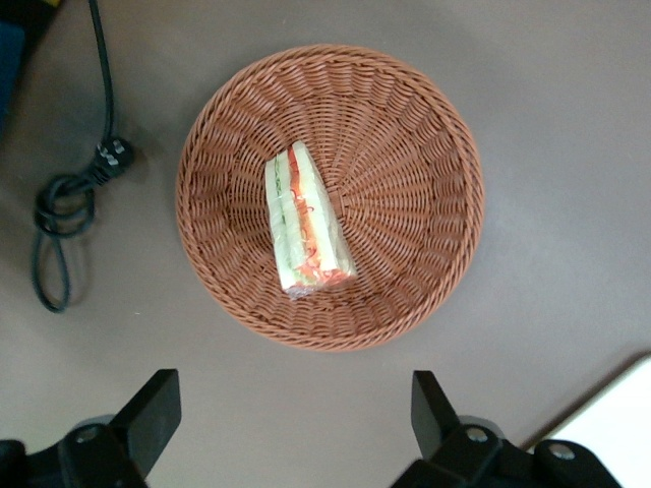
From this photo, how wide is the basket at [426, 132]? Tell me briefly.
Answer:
About 28.8 cm across.
